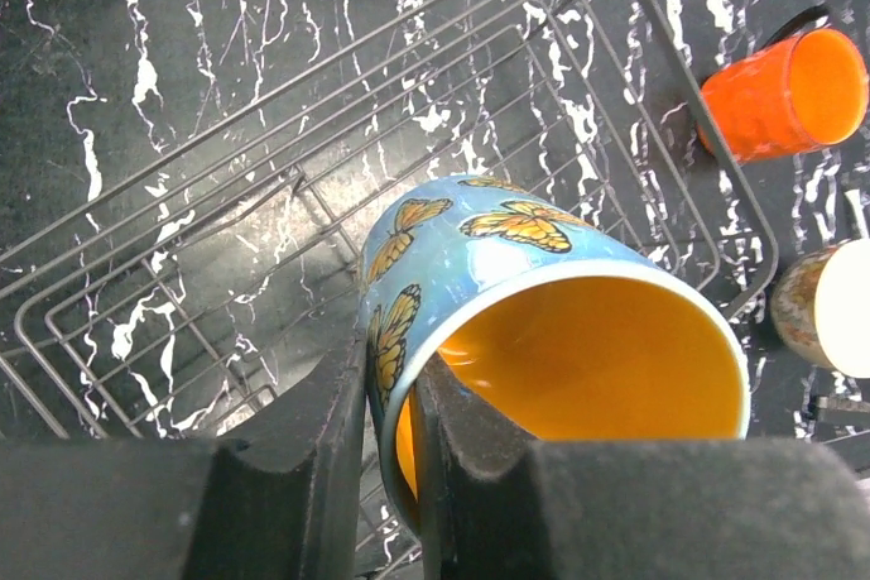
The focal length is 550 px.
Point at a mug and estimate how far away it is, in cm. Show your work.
Location: (841, 302)
Edges: (824, 366), (866, 239)
Size in the image = √((866 - 824)² + (366 - 239)²) = 134 px
True size ≈ 11.3 cm
Depth = focal length · true size / size in the image = 550 · 11.3 / 134 = 46.4 cm
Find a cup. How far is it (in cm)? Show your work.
Location: (786, 96)
Edges: (758, 50), (825, 145)
Size in the image = √((825 - 758)² + (145 - 50)²) = 116 px
True size ≈ 8.8 cm
Depth = focal length · true size / size in the image = 550 · 8.8 / 116 = 41.7 cm
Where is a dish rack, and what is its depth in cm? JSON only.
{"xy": [147, 320], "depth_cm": 33.8}
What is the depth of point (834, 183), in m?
0.525
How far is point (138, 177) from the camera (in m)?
0.332
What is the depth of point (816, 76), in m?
0.431
